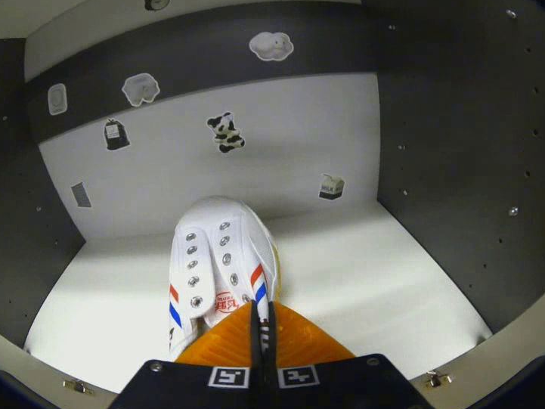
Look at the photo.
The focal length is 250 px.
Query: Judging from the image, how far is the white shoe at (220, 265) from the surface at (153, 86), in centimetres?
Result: 24.6 centimetres.
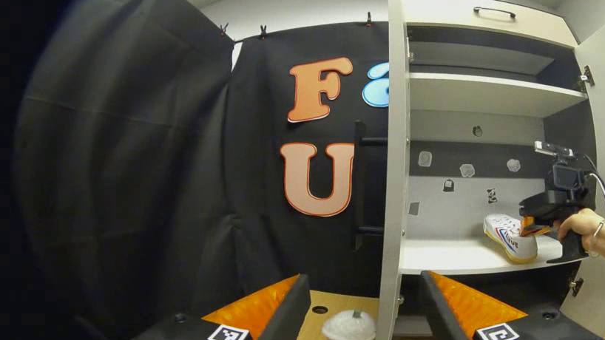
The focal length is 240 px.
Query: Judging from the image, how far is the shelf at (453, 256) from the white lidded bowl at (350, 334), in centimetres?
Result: 33.2 centimetres.
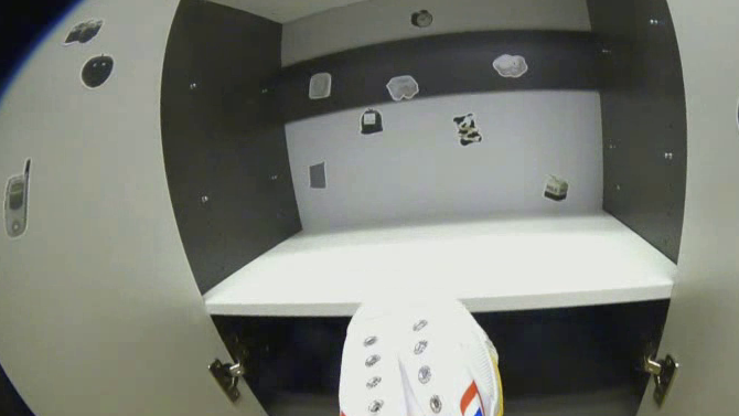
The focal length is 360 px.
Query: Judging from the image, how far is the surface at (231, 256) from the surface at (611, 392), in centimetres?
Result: 51.8 centimetres.
